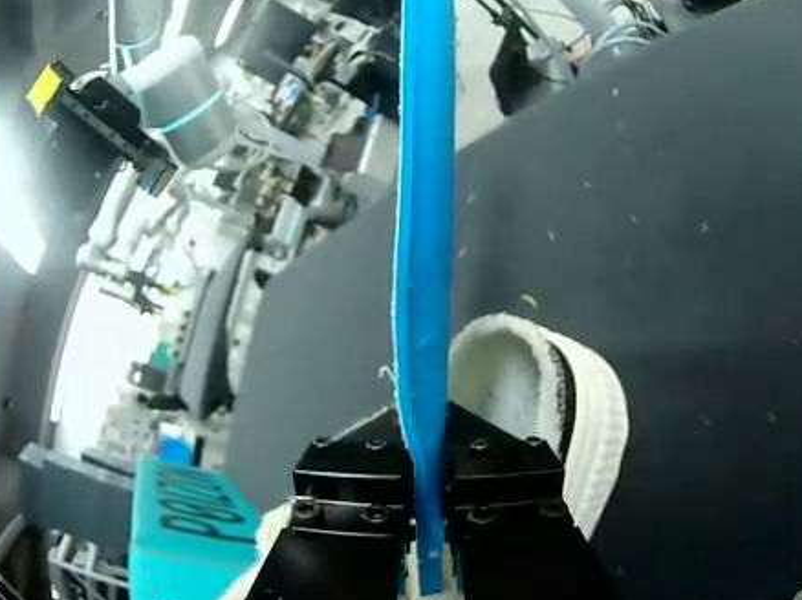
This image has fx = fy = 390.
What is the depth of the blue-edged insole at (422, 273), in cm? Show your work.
Actual span ≈ 1.2 cm
Edge pixels: (395, 273), (451, 275)
Span in the image = √((451 - 395)² + (275 - 273)²) = 56 px
Depth = focal length × actual span / span in the image = 390 × 1.2 / 56 = 8.4 cm
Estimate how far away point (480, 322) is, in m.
0.15
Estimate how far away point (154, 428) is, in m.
3.71
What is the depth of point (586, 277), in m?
0.18
